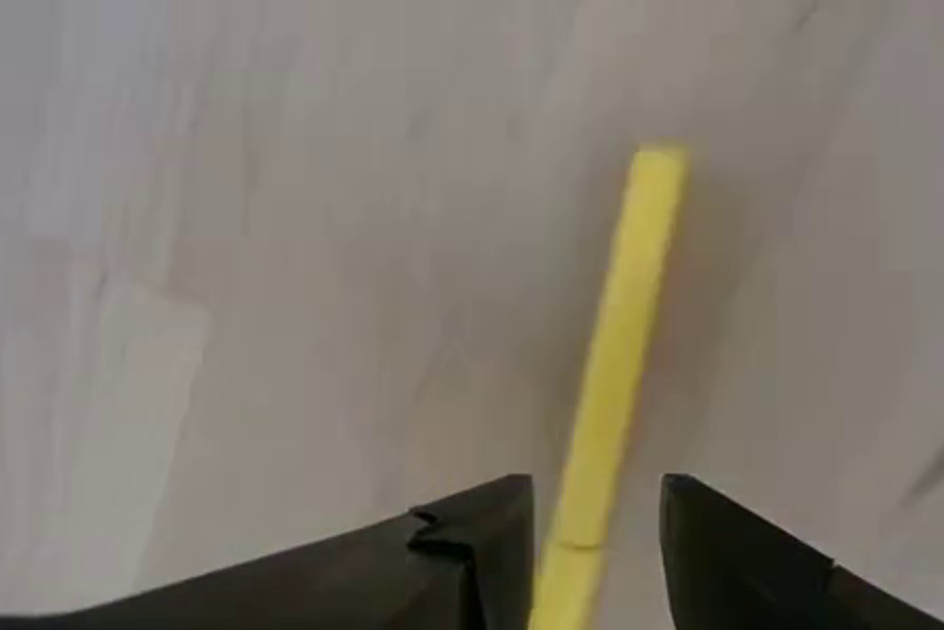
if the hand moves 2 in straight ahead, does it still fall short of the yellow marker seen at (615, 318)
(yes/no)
No.
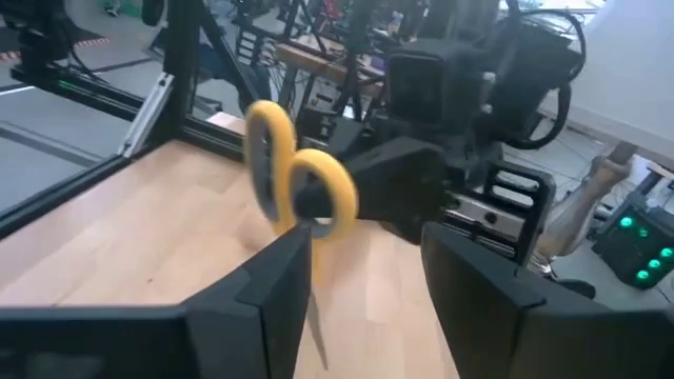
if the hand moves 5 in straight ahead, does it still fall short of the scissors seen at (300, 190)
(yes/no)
No.
